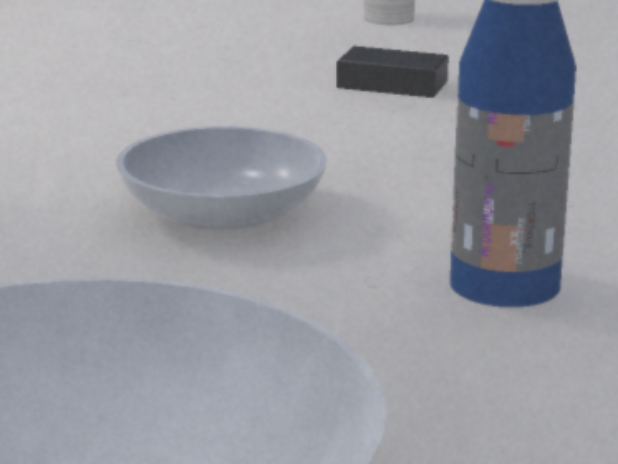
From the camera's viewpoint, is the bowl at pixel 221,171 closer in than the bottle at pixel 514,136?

no

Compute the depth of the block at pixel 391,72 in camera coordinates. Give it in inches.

~34.6 inches

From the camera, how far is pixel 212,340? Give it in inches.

~20.6 inches

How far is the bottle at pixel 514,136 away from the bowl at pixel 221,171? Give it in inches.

~7.2 inches

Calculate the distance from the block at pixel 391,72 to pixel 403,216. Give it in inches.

~7.0 inches

